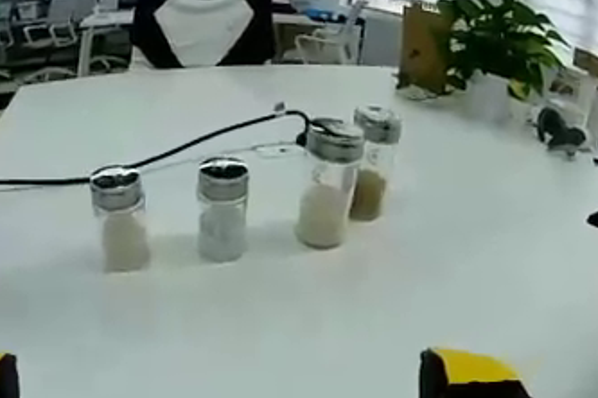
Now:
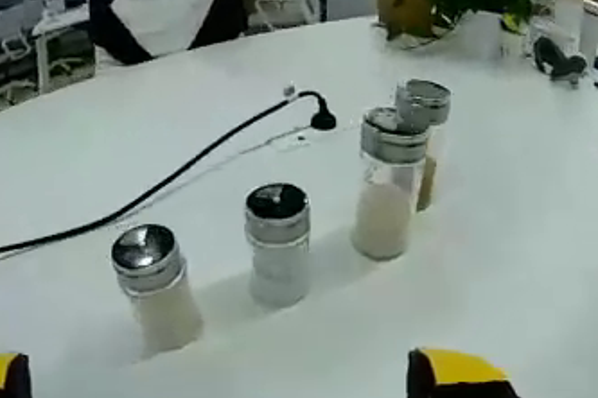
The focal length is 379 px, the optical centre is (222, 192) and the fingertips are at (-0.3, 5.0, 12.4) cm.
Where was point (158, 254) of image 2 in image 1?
[124, 183]
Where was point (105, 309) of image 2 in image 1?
[79, 240]
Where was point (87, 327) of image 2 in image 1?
[62, 249]
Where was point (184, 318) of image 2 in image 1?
[137, 247]
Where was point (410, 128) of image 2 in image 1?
[349, 134]
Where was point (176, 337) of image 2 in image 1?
[128, 263]
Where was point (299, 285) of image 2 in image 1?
[235, 245]
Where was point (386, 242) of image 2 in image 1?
[323, 234]
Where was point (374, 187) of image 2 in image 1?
[319, 186]
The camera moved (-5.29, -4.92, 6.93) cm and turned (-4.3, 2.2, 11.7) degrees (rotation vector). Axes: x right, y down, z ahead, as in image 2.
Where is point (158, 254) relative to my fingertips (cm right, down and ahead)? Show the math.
Match in image 1: (124, 183)
Lens distortion: small
Without the rotation = (124, 183) rotated by (4.3, -2.2, -11.7) degrees = (105, 176)
Disparity in y = 176 - 254 = -78 px
Pixels from centre = 176 - 192 = -16 px
Depth = (focal length * move down - pixels from centre * move ahead) / disparity = (379 * (-4.92) - (-16) * 6.93) / (-78) = (-1864.68 - (-110.88)) / (-78) = -1753.8 / (-78) = 22.5 cm
Right of the camera ~ -3.9 cm
Down from the camera ~ 3.8 cm
From the fingertips = (right, down, depth) - fingertips = (-3.9, 3.8, 22.5) - (-0.3, 5.0, 12.4) = (-3.6, -1.2, 10.1) cm
Would the fingertips close on that exact spot? no
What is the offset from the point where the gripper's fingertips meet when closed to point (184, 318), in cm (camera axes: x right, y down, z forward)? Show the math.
Match in image 1: (137, 247)
Lens distortion: small
Without the rotation = (137, 247) rotated by (4.3, -2.2, -11.7) degrees = (133, 236)
Disparity in y = 236 - 318 = -82 px
Pixels from centre = 236 - 192 = 44 px
Depth = (focal length * move down - pixels from centre * move ahead) / disparity = (379 * (-4.92) - 44 * 6.93) / (-82) = (-1864.68 - 304.92) / (-82) = -2169.6 / (-82) = 26.5 cm
Right of the camera ~ -2.8 cm
Down from the camera ~ 9.2 cm
From the fingertips = (right, down, depth) - fingertips = (-2.8, 9.2, 26.5) - (-0.3, 5.0, 12.4) = (-2.5, 4.2, 14.1) cm
Would the fingertips close on that exact spot? no
